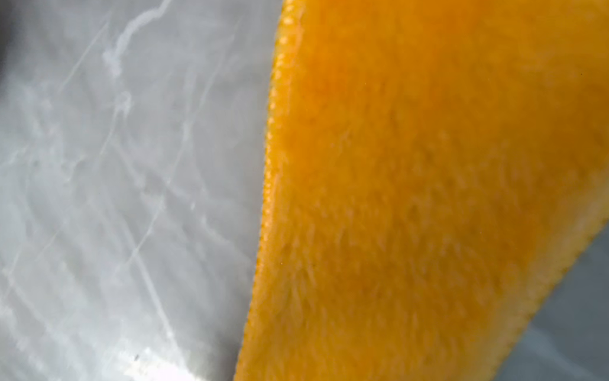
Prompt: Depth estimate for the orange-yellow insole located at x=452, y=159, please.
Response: 3.6 inches.

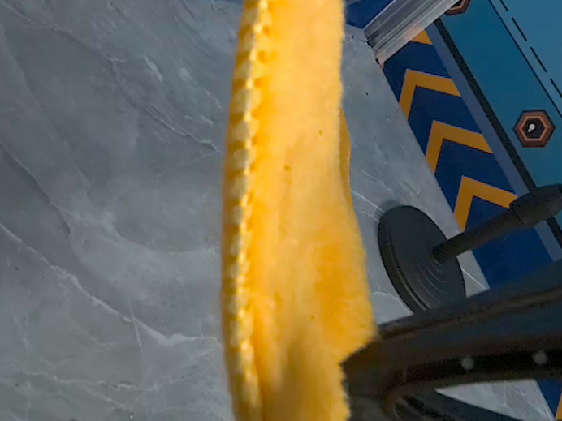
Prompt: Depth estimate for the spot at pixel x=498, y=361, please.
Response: 5.1 inches.

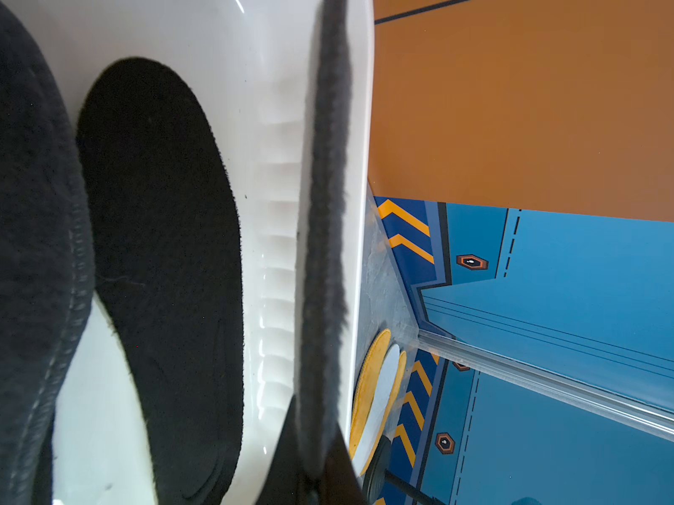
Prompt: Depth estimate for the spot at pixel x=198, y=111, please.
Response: 5.1 inches.

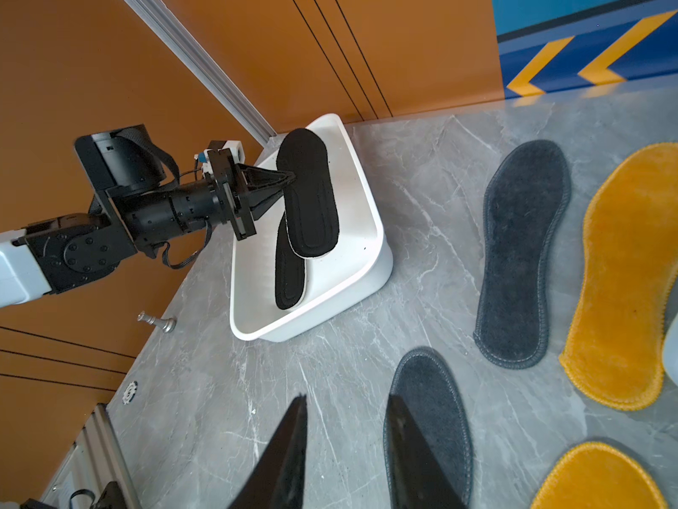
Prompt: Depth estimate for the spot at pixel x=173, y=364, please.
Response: 22.1 inches.

